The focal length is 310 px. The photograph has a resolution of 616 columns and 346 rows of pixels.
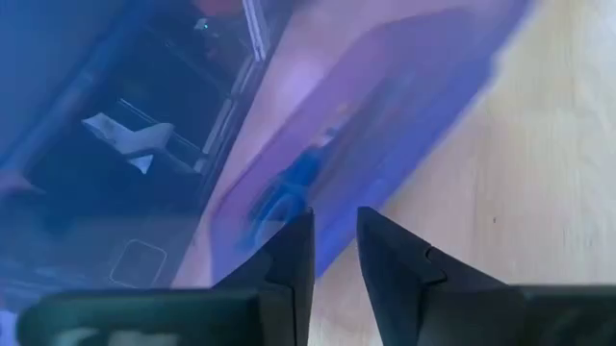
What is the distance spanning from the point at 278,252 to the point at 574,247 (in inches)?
5.78

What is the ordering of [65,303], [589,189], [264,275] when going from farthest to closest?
[589,189] > [264,275] > [65,303]

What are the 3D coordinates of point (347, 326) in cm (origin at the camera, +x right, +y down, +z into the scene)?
(2.4, 9.0, 18.3)

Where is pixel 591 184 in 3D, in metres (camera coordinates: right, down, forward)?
(0.134, 0.005, 0.146)

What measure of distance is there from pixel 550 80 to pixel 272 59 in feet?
1.054

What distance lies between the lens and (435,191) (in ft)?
0.638

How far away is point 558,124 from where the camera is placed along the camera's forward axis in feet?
0.544

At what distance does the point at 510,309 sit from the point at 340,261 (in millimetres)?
174

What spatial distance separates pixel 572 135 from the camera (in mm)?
160

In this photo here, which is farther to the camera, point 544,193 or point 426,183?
point 426,183

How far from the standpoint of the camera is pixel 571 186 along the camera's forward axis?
151 millimetres

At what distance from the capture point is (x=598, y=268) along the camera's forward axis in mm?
133

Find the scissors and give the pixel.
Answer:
(293, 183)

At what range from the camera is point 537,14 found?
207 mm

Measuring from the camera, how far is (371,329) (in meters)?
0.175

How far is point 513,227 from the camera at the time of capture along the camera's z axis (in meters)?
0.161

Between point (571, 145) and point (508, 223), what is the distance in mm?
50

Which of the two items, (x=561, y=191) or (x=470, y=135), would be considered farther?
(x=470, y=135)
